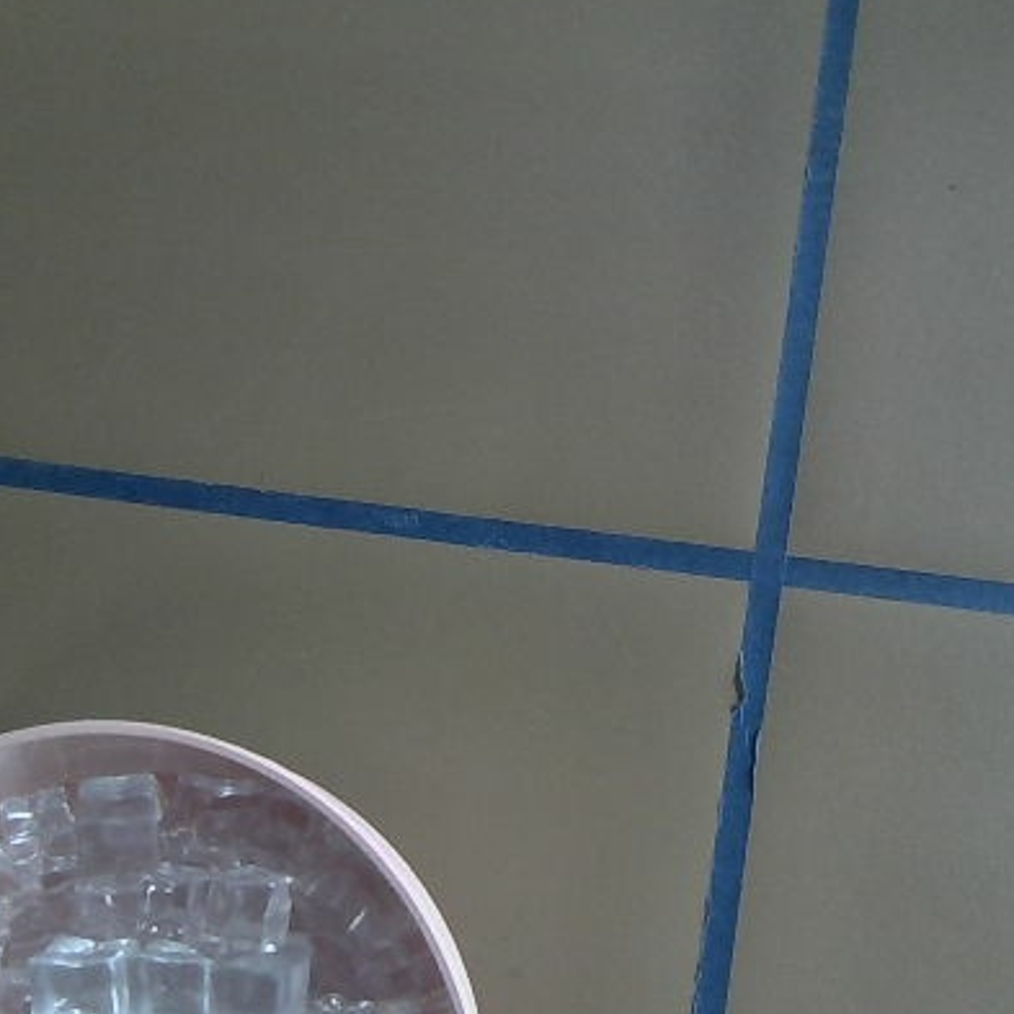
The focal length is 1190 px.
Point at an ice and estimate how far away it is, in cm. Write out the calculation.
Position in the image: (78, 979)
Edge pixels: (32, 984), (125, 984)
Size in pixels = 125 - 32 = 93 px
Physical size ≈ 2.7 cm
Depth = focal length × physical size / size in pixels = 1190 × 2.7 / 93 = 34.5 cm
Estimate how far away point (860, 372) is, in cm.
39.0
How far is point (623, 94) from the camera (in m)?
0.406
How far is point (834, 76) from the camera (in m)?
0.399
